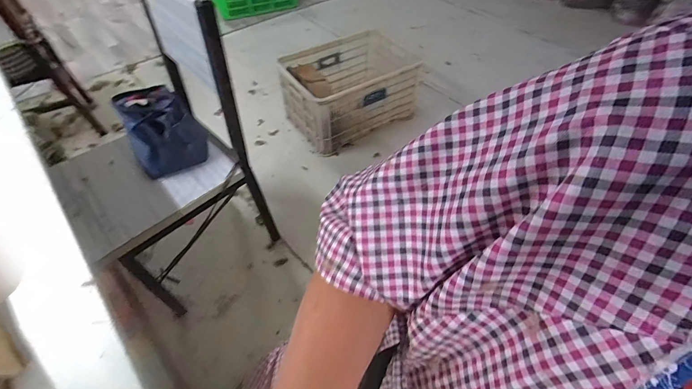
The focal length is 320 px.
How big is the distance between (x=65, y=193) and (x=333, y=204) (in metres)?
0.893

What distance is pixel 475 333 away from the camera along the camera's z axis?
0.222 meters

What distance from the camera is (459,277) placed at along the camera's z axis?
199 mm

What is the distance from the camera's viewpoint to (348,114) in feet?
4.570

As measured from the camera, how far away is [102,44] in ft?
6.596

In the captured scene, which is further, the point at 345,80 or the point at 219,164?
the point at 345,80

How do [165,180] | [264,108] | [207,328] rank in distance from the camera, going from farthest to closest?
[264,108], [207,328], [165,180]

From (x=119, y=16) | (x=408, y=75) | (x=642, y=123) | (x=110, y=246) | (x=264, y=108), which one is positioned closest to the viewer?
(x=642, y=123)

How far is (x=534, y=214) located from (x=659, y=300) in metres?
0.064

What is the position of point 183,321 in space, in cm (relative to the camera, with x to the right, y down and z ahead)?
(-50.8, 39.7, 101.1)

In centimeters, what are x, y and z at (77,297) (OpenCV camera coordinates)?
(-29.7, 11.3, 36.0)

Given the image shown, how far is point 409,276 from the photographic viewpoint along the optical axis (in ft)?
0.783

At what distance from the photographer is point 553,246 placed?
0.533ft

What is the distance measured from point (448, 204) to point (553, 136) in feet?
0.237

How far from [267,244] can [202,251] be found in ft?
0.734

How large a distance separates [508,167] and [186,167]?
873 millimetres

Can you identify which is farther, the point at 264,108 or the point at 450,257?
the point at 264,108

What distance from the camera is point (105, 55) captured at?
1979mm

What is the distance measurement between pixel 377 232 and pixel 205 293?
1.011 m

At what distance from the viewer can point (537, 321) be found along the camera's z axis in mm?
187

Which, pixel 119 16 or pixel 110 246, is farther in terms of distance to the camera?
pixel 119 16

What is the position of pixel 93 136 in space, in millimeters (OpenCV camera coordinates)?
(-1197, -274, 1548)

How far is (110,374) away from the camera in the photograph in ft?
1.025
